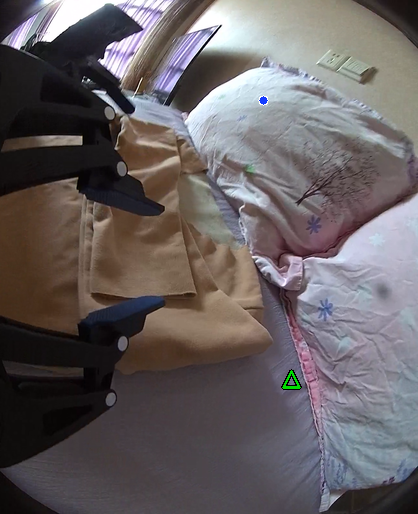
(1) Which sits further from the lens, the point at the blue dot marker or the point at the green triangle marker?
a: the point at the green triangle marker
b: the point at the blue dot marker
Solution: b
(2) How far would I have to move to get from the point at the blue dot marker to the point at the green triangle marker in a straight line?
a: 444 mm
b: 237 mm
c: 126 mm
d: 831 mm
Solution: a
